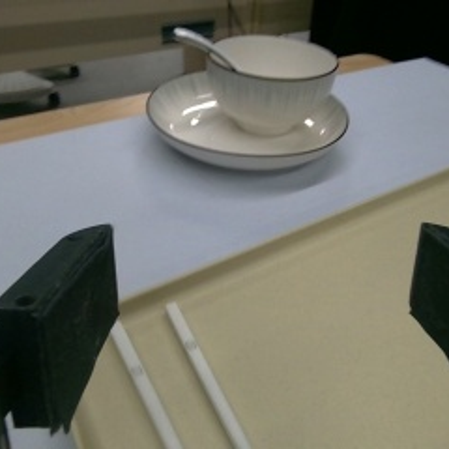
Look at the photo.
If the photo were rotated a quarter turn clockwise, would the tray located at (337, 378) end up nearer the bottom or top? bottom
Would the centre of the photo get closer to the tray located at (337, 378) if the tray located at (337, 378) were nudged slightly rightward? no
